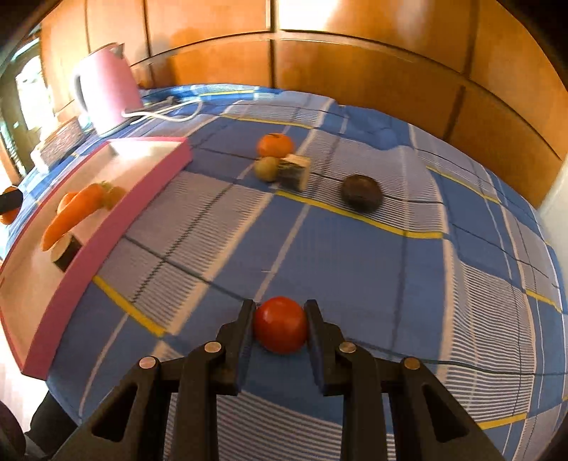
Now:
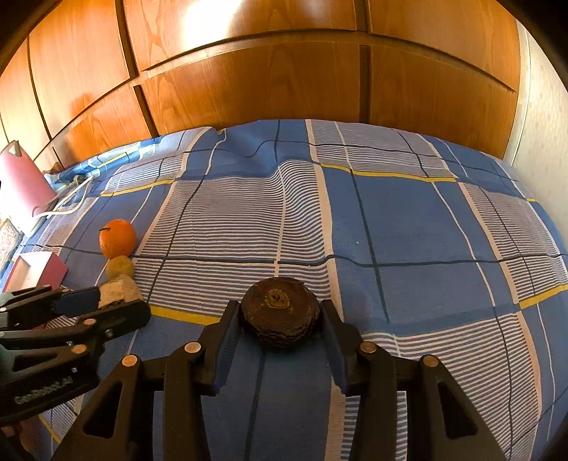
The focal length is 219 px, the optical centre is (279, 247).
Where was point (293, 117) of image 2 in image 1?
[398, 118]
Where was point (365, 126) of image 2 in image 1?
[448, 146]
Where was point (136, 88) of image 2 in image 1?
[269, 41]
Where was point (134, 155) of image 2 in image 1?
[247, 95]
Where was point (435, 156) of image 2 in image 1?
[489, 183]
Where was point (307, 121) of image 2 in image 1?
[410, 126]
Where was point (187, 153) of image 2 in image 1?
[322, 112]
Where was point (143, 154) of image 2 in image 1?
[259, 97]
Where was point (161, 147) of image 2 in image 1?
[282, 98]
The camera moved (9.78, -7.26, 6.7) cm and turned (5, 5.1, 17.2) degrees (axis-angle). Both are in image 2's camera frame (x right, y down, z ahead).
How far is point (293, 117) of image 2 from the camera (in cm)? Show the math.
Match in image 1: (398, 118)
Lens distortion: too large to triangulate
Estimated depth ≈ 31.5 cm
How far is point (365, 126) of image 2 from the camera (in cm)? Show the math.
Match in image 1: (448, 146)
Lens distortion: too large to triangulate
Estimated depth ≈ 26.3 cm
